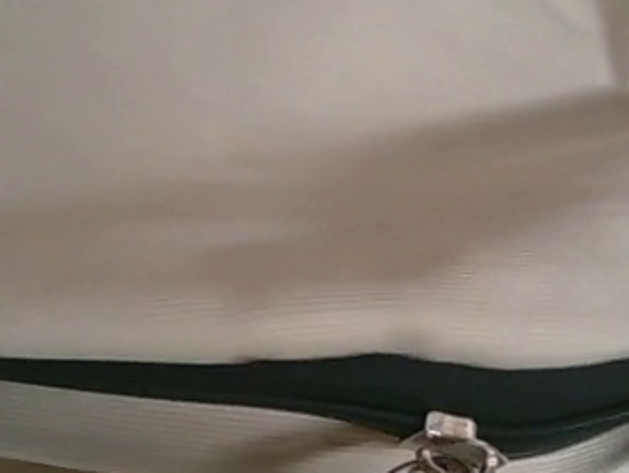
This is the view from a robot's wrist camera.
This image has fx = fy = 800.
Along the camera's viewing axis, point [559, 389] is 13.3 cm out.
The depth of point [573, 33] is 25.7 cm.
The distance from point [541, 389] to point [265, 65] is 11.6 cm.
